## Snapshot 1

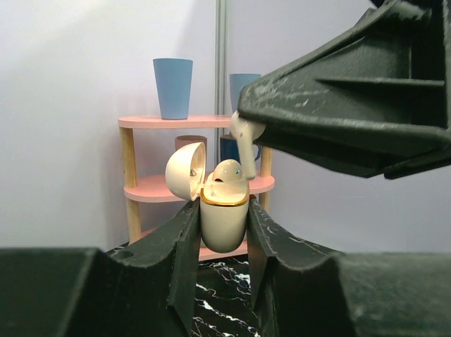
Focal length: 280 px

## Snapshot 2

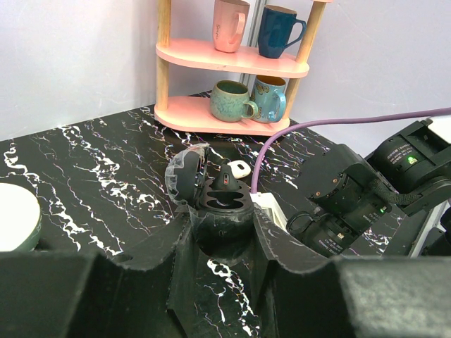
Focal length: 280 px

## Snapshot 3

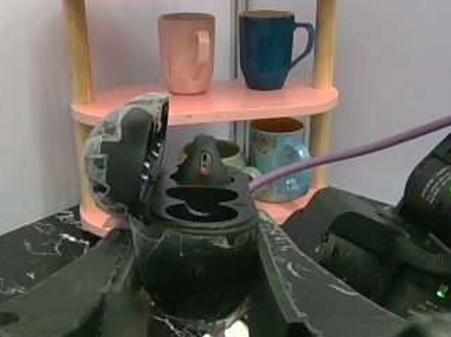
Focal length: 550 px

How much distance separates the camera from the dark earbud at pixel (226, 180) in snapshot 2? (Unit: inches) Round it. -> 5 inches or so.
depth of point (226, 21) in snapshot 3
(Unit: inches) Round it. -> Approximately 41 inches.
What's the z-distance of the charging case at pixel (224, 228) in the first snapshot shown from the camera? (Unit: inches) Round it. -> That's 5 inches.
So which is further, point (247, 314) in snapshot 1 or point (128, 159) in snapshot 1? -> That would be point (128, 159) in snapshot 1.
